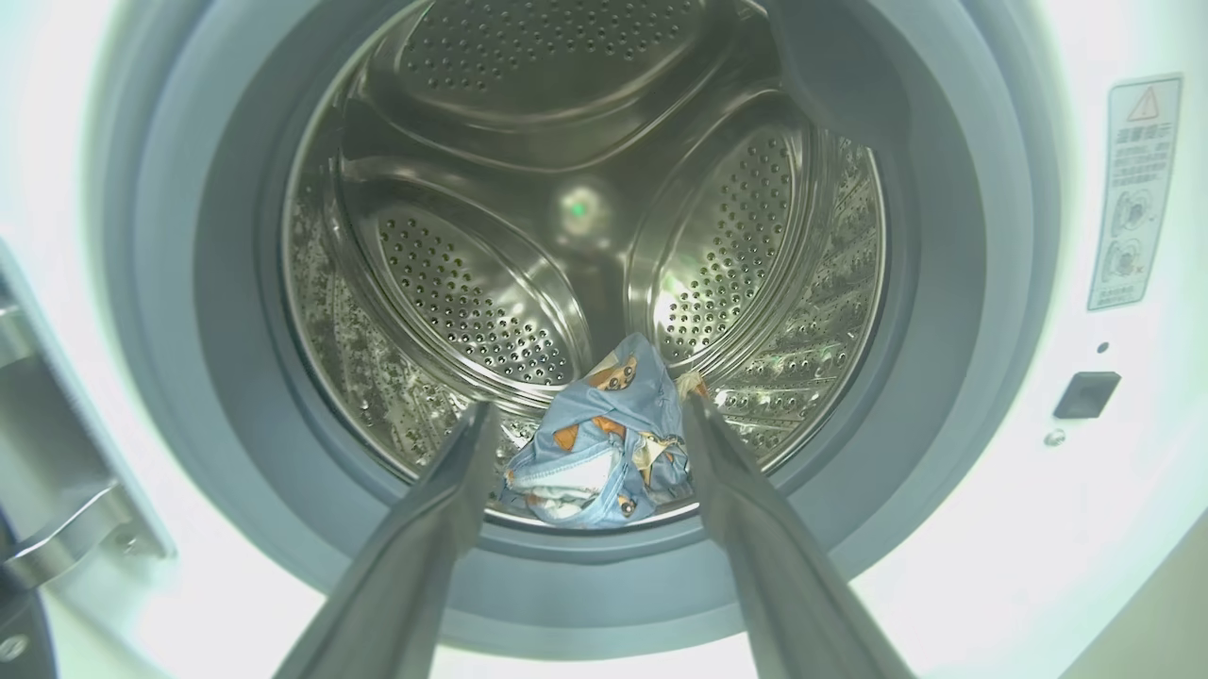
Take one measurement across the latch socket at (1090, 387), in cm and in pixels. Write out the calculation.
True size ~ 2.3 cm
Endpoints: (1073, 419), (1100, 371)
Size in the image = sqrt((1100 - 1073)**2 + (419 - 371)**2) = 55 px
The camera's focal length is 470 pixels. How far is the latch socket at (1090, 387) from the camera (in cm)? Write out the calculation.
Distance = focal length * true size / size in the image = 470 * 2.3 / 55 = 19.7 cm
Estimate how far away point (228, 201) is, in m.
0.141
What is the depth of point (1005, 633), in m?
0.236
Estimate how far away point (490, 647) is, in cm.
23.1
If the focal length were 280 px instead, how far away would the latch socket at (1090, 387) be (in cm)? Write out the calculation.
Distance = focal length * true size / size in the image = 280 * 2.3 / 55 = 11.7 cm
